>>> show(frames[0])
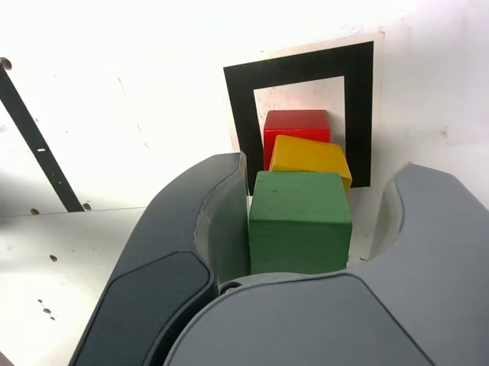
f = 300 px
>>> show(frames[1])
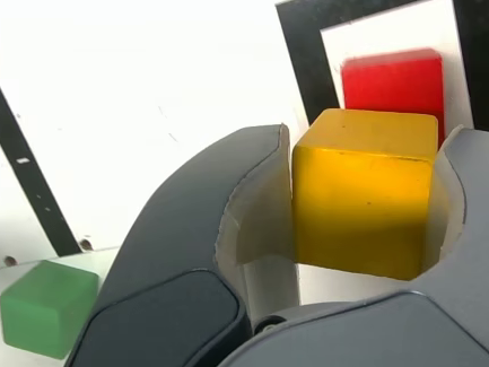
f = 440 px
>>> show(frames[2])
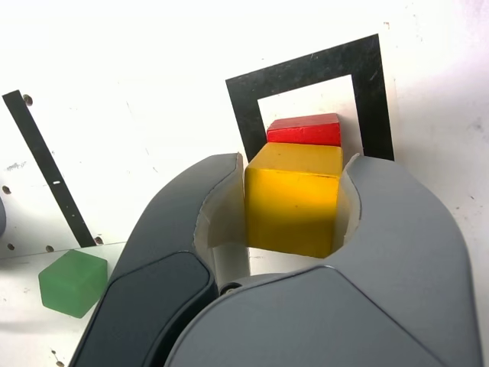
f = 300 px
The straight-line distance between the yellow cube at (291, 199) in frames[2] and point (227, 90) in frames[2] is 11.4cm.
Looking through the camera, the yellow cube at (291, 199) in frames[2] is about 12.1cm away.
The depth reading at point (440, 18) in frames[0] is 17.4cm.
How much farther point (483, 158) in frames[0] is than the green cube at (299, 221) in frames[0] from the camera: 9.6cm.
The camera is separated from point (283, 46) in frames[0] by 19.4cm.
